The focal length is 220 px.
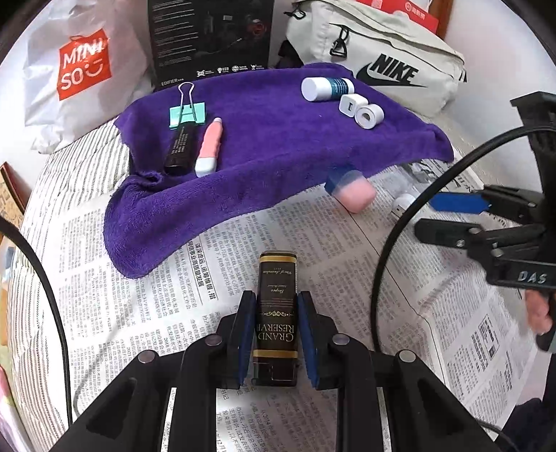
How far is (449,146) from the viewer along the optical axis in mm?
227

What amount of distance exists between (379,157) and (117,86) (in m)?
0.360

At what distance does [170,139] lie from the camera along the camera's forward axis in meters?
0.204

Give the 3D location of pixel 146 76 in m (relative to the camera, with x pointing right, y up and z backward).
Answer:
(-0.222, 0.262, -0.266)

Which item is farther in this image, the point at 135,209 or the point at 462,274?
the point at 462,274

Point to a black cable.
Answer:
(404, 219)

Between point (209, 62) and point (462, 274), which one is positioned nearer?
point (462, 274)

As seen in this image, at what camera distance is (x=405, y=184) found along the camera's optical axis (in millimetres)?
199

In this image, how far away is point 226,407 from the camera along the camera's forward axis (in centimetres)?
8.4

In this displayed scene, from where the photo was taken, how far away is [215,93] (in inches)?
9.82

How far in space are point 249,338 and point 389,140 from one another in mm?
196

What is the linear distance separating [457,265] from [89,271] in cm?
30.0

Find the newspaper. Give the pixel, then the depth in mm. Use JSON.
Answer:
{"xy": [142, 294], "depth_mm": 118}

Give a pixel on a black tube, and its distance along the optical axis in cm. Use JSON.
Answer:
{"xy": [178, 148], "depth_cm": 17.7}

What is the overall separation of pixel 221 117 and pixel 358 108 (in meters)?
0.172

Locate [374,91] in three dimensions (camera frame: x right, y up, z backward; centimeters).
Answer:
(14.7, 21.0, -27.2)

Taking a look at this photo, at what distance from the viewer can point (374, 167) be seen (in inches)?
7.51

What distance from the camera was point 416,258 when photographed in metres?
0.149

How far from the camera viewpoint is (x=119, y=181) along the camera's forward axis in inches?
6.91

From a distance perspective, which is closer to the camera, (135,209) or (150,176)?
(135,209)
